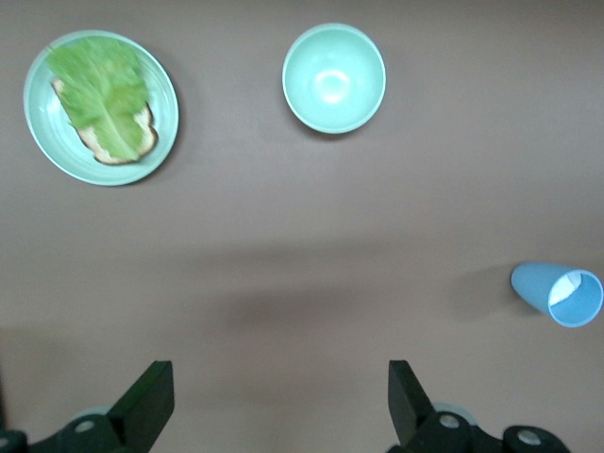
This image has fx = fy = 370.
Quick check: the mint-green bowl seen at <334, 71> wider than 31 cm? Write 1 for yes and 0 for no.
0
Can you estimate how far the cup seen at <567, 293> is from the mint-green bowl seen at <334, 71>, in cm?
46.9 cm.
